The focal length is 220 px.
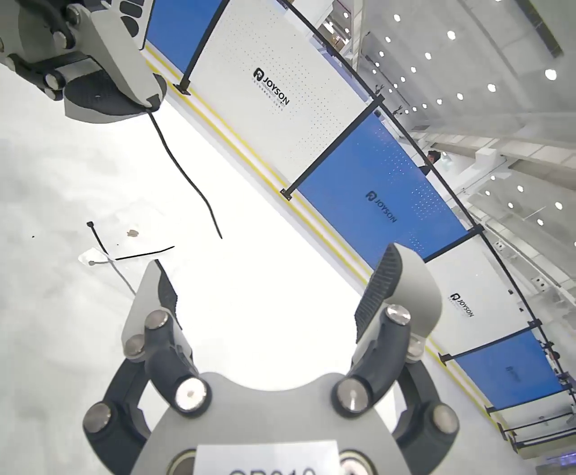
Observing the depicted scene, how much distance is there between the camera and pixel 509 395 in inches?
100.17

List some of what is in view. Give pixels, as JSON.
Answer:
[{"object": "pale tie", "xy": [115, 269]}]

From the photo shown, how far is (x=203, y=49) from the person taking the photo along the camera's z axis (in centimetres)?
138.2

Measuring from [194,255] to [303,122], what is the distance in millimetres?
1467

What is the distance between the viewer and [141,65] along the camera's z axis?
0.122 metres

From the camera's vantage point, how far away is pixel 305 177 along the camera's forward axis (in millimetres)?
1795

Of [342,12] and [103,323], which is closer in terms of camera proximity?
[103,323]

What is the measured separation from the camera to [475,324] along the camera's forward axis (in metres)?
2.381

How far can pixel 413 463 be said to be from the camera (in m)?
0.051

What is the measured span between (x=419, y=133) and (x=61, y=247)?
22.529 feet

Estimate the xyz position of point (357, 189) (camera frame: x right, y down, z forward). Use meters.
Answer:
(0.626, -0.333, 1.817)

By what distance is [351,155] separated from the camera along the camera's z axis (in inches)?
65.07

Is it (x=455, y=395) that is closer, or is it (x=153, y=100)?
(x=153, y=100)

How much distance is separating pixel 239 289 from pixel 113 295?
0.164m

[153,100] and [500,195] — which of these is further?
[500,195]

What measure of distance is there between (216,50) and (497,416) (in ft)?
17.100

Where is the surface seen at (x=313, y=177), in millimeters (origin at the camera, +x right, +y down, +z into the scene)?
(258, -418, 1793)

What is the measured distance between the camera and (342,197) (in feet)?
6.164
